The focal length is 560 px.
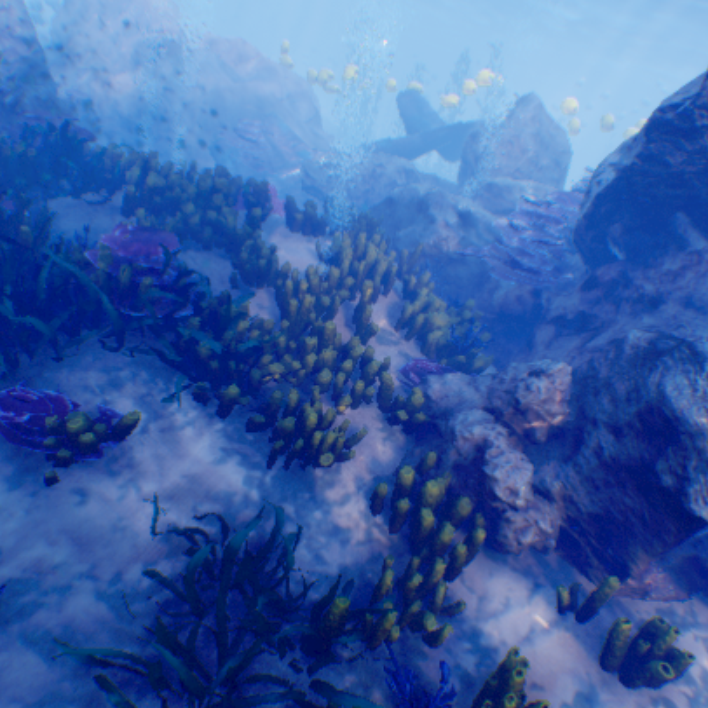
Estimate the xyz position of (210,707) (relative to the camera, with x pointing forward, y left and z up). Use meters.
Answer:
(4.10, 1.08, -2.67)

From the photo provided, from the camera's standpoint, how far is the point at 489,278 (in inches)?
405

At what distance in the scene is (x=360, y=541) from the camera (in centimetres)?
578

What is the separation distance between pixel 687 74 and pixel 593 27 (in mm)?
13479

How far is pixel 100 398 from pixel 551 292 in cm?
691

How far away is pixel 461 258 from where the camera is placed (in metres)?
11.0

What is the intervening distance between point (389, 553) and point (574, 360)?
3527mm

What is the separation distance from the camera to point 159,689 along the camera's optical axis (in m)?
3.73

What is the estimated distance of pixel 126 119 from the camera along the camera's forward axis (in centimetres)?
1785

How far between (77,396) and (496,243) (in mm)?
7660

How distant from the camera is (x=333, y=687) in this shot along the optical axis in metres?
4.17

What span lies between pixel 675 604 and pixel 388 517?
3360 mm

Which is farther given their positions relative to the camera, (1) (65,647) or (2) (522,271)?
(2) (522,271)

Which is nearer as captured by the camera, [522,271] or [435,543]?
[435,543]

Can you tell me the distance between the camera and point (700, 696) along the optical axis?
201 inches

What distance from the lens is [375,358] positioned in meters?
7.72

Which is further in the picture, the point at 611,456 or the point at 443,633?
the point at 611,456

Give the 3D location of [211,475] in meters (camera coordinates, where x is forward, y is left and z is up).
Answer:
(5.75, 1.47, -1.27)

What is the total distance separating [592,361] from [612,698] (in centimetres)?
354

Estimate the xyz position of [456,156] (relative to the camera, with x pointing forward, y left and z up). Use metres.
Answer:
(21.12, -3.82, 7.31)

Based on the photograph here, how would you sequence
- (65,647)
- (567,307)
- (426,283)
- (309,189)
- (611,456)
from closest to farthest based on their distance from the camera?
(65,647), (611,456), (567,307), (426,283), (309,189)

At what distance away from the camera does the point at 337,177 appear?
51.6 ft

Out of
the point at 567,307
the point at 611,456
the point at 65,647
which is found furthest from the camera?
the point at 567,307
